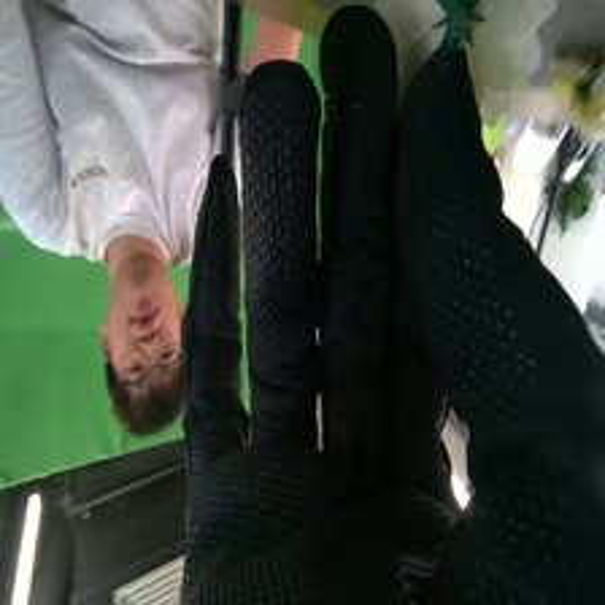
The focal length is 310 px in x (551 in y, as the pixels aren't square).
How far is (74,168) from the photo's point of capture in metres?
0.604

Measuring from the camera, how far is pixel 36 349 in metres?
1.089

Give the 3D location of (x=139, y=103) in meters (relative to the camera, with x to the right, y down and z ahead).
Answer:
(-0.333, -0.222, 0.607)

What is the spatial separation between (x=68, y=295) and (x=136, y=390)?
70.2 cm

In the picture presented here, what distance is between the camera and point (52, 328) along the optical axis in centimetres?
110.6

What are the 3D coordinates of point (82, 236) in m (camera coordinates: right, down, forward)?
(-0.482, -0.078, 0.653)

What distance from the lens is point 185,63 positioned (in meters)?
0.633

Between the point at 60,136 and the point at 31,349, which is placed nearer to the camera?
the point at 60,136

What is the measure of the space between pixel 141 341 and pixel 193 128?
0.915 ft

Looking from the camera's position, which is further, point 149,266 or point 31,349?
point 31,349

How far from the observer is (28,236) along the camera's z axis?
0.610m

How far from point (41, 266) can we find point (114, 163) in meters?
0.691

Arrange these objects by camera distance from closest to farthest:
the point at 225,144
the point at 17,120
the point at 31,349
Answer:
the point at 225,144, the point at 17,120, the point at 31,349

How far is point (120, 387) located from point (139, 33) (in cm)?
40.7

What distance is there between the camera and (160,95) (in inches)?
24.40

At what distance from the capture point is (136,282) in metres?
0.633

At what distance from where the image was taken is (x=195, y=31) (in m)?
0.626

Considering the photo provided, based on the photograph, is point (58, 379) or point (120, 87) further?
point (58, 379)

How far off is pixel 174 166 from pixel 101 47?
17.1cm

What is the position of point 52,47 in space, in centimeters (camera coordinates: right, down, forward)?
(-45.4, -25.6, 54.4)

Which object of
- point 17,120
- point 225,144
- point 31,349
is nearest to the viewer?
point 225,144

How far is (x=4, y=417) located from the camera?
107.4 centimetres

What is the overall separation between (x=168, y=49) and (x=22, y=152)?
276 mm
